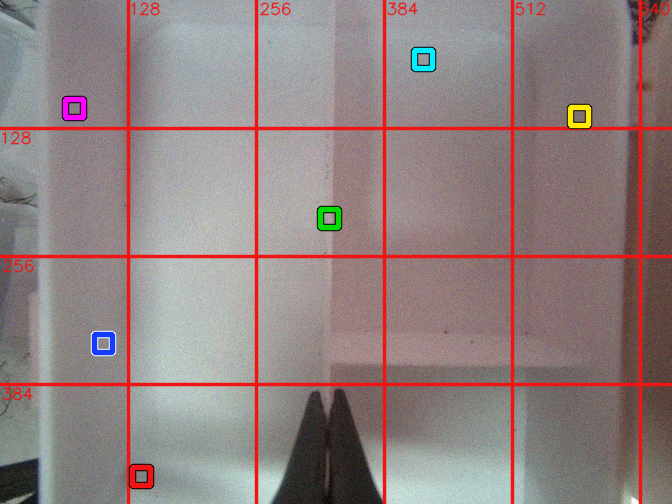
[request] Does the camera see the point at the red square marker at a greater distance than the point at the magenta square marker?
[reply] Yes
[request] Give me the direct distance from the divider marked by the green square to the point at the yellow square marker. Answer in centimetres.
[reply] 8.2 centimetres
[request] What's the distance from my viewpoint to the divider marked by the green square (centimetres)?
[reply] 9.9 centimetres
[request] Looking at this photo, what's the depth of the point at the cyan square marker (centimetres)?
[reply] 9.9 centimetres
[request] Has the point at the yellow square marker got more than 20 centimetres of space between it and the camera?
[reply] No
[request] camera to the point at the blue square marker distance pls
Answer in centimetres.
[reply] 8.9 centimetres
